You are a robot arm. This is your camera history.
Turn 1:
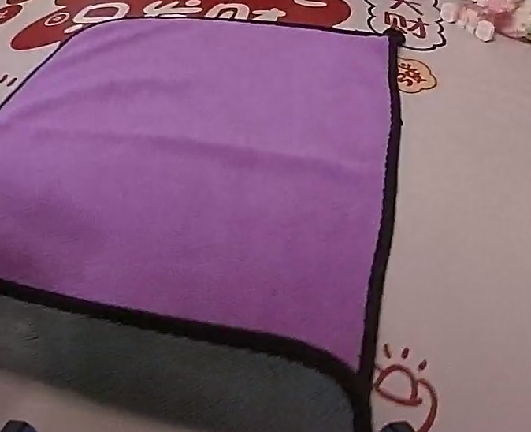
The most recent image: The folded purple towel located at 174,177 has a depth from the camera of 27.2 cm.
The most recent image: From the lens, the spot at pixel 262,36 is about 39.0 cm away.
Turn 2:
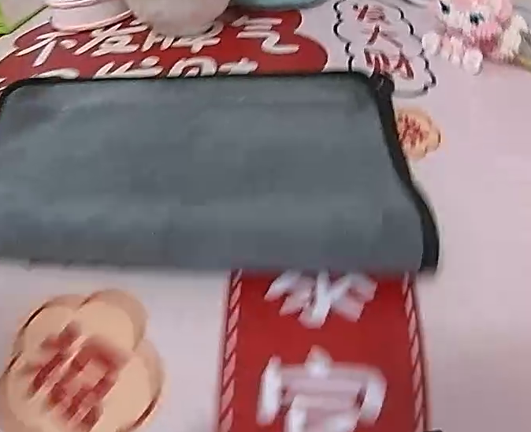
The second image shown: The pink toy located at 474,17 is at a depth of 38.1 cm.
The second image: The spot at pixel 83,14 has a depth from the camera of 45.2 cm.
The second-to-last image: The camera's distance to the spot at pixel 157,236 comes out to 24.3 cm.
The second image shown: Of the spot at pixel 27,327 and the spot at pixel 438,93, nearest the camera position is the spot at pixel 27,327.
